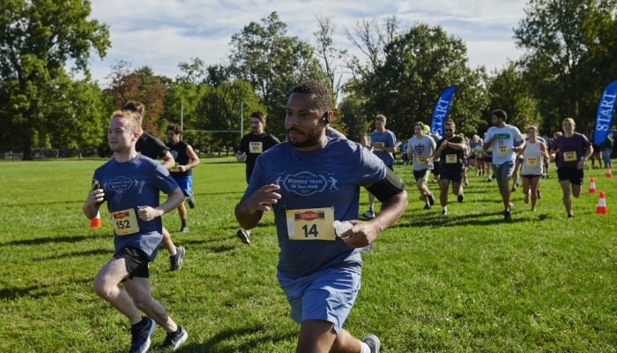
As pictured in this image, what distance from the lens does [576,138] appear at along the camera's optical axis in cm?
1108

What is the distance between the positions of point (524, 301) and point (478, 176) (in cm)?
2064

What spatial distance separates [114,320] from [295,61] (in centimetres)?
5974

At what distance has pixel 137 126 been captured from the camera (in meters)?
4.79

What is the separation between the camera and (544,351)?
14.1 ft

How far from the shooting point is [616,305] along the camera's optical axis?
5.28m

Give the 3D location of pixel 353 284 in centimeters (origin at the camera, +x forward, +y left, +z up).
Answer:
(319, -28, -67)

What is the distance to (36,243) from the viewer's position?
9.36m

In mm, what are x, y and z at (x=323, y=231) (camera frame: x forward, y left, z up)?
(3109, -94, -335)

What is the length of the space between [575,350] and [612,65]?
4813 centimetres

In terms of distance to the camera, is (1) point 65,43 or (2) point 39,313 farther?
(1) point 65,43

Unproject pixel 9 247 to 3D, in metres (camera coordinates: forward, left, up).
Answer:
(8.98, 5.26, -1.25)

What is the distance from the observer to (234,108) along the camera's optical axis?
6688 centimetres

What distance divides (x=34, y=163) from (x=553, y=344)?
2156 inches

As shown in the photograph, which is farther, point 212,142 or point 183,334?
point 212,142

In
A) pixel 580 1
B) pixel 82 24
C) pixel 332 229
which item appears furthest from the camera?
pixel 82 24

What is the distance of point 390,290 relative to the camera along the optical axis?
5902mm

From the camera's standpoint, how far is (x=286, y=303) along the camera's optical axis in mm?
5633

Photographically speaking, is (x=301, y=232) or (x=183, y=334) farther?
(x=183, y=334)

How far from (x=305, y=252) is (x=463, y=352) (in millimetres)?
1971

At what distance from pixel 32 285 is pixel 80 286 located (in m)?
0.69

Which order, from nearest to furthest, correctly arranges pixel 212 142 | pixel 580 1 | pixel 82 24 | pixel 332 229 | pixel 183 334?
pixel 332 229 → pixel 183 334 → pixel 580 1 → pixel 82 24 → pixel 212 142

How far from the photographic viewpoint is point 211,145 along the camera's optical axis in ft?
245
